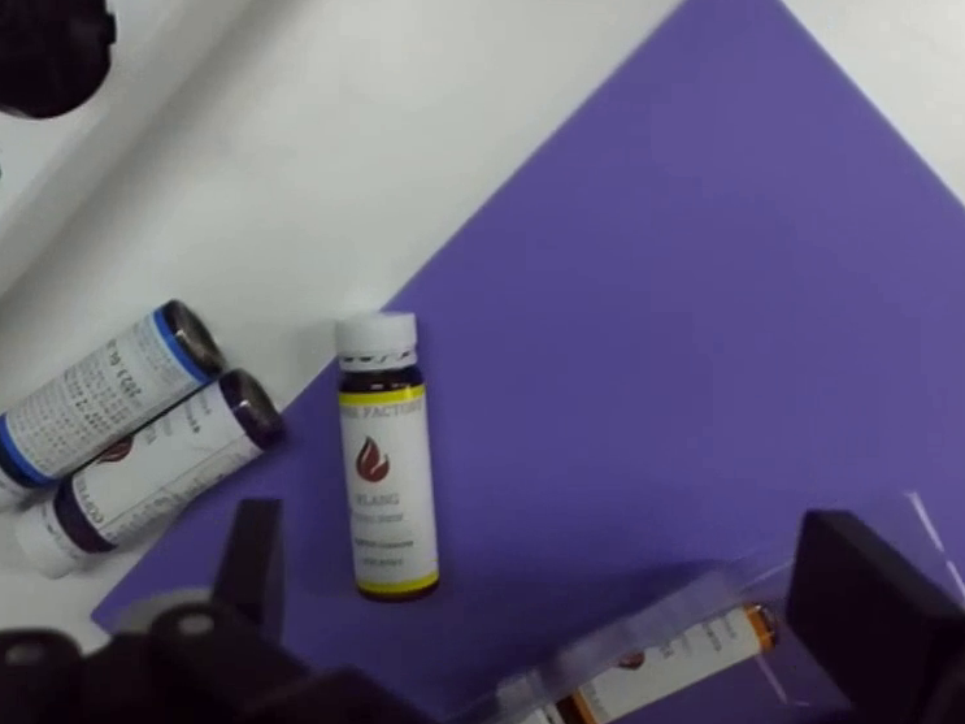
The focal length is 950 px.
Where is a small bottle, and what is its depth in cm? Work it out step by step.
Pixel: (379, 402)
Edges: (375, 313), (398, 600)
Apparent size = √((398 − 375)² + (600 − 313)²) = 288 px
Physical size ≈ 7.8 cm
Depth = focal length × physical size ÷ apparent size = 950 × 7.8 ÷ 288 = 25.7 cm
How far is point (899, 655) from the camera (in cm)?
12.9
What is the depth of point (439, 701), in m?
0.293
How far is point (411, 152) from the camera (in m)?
0.261
